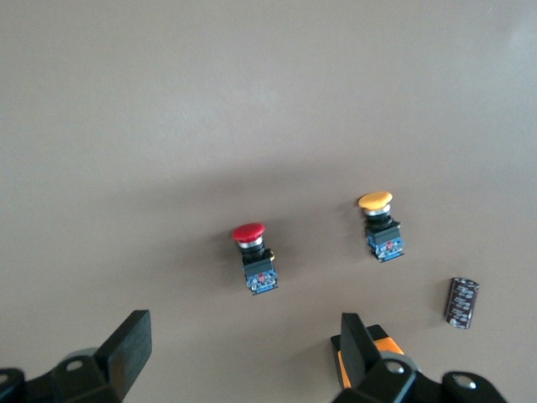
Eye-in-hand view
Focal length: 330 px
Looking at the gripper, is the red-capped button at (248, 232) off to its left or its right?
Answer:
My answer: left.
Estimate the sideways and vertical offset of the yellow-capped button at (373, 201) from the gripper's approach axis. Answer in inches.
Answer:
You'd move 5.3 inches to the right and 1.4 inches up.
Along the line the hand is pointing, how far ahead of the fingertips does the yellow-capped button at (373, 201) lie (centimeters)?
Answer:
About 22.4 centimeters, forward only.
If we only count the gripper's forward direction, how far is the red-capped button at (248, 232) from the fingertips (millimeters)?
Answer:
Around 213 millimeters to go.
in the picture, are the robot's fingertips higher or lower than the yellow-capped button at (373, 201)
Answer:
The robot's fingertips are lower in the picture.
